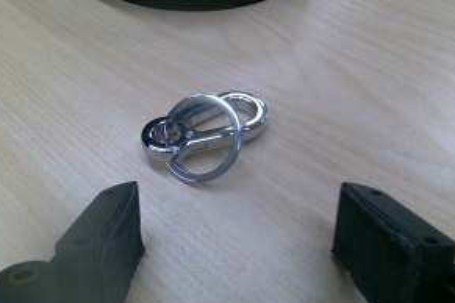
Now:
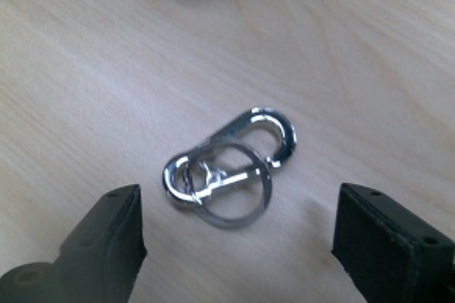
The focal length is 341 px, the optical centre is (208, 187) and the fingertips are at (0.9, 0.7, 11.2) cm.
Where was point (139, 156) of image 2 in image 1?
[125, 127]
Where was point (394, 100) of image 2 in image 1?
[356, 97]
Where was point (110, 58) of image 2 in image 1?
[112, 58]
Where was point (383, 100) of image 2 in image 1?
[347, 96]
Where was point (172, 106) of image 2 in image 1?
[160, 92]
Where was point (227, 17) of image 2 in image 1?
[213, 38]
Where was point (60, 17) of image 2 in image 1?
[76, 32]
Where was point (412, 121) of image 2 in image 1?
[373, 111]
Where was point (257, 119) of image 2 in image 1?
[232, 98]
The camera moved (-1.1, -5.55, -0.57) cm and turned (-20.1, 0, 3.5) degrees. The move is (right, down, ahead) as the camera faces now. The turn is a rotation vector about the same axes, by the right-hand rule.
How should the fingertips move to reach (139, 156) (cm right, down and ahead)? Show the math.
In image 1: (125, 127)
Lens distortion: small
With the camera's turn undone = (125, 127) rotated by (20.1, 0, -3.5) degrees = (106, -4)
Parallax in y = -4 - 156 = -160 px
Pixels from centre = -4 - 187 = -191 px
Depth = (focal length * move down - pixels from centre * move ahead) / parallax = (341 * (-5.55) - (-191) * (-0.57)) / (-160) = (-1892.55 - 108.87) / (-160) = -2001.42 / (-160) = 12.5 cm
Right of the camera = (x - centre x) * depth / focal length = (139 - 208) * 12.5 / 341 = -2.5 cm
Down from the camera = (y - centre y) * depth / focal length = (156 - 187) * 12.5 / 341 = -1.1 cm
From the fingertips = (right, down, depth) - fingertips = (-2.5, -1.1, 12.5) - (0.9, 0.7, 11.2) = (-3.4, -1.8, 1.3) cm
Is that point where the fingertips would close? no
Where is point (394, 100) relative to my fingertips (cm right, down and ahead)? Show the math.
In image 1: (356, 97)
Lens distortion: small
With the camera's turn undone = (356, 97) rotated by (20.1, 0, -3.5) degrees = (372, -62)
Parallax in y = -62 - 100 = -162 px
Pixels from centre = -62 - 187 = -249 px
Depth = (focal length * move down - pixels from centre * move ahead) / parallax = (341 * (-5.55) - (-249) * (-0.57)) / (-162) = (-1892.55 - 141.93) / (-162) = -2034.48 / (-162) = 12.6 cm
Right of the camera = (x - centre x) * depth / focal length = (394 - 208) * 12.6 / 341 = 6.9 cm
Down from the camera = (y - centre y) * depth / focal length = (100 - 187) * 12.6 / 341 = -3.2 cm
From the fingertips = (right, down, depth) - fingertips = (6.9, -3.2, 12.6) - (0.9, 0.7, 11.2) = (6.0, -3.9, 1.4) cm
Is that point where the fingertips would close? no
